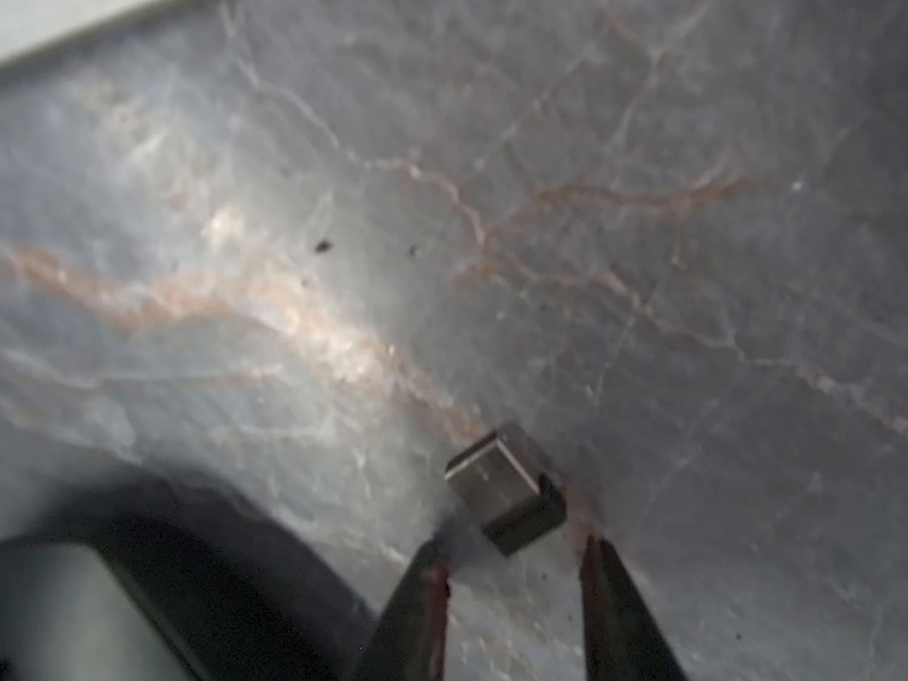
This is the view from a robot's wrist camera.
**Question:** If someone looks at this photo as it is, which side, right or left, should they search for the flat black mouse?
**Answer:** left

**Question:** If the flat black mouse is handed over to where the wireless mouse receiver sits, which way does it travel in the image, left or right?
**Answer:** right

